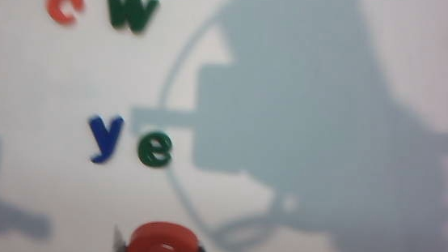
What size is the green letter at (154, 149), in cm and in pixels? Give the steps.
Real size ~ 2.3 cm
Endpoints: (154, 132), (154, 167)
Size in the image = 167 - 132 = 35 px
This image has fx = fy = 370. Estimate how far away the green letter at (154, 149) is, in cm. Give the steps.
Distance from the camera = focal length * real size / size in the image = 370 * 2.3 / 35 = 24.3 cm
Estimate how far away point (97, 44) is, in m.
0.236
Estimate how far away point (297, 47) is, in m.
0.207
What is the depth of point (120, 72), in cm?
23.5
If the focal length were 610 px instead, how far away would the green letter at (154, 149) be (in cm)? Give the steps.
Distance from the camera = focal length * real size / size in the image = 610 * 2.3 / 35 = 40.1 cm
